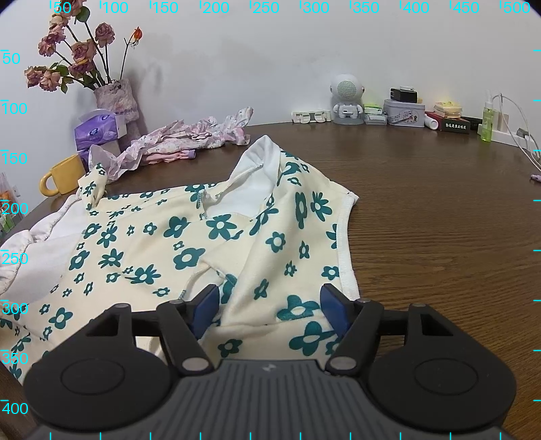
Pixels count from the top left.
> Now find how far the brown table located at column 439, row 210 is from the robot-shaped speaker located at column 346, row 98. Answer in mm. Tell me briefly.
~447 mm
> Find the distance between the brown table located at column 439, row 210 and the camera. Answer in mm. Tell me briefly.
Looks like 235 mm.
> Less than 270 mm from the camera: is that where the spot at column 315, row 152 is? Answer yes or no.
No
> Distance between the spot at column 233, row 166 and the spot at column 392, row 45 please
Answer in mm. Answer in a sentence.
My estimate is 568 mm.
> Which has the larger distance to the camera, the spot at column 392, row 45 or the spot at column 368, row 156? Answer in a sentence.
The farther one is the spot at column 392, row 45.
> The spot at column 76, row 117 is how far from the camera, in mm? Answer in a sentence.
That's 718 mm.
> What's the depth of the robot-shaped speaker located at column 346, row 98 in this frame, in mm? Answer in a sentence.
I'd say 557 mm.
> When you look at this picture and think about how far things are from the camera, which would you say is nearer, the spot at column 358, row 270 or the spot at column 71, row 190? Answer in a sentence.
It's the spot at column 358, row 270.
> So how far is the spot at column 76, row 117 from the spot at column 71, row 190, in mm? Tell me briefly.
About 504 mm apart.
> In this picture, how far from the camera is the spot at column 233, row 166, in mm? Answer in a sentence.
Its depth is about 409 mm.
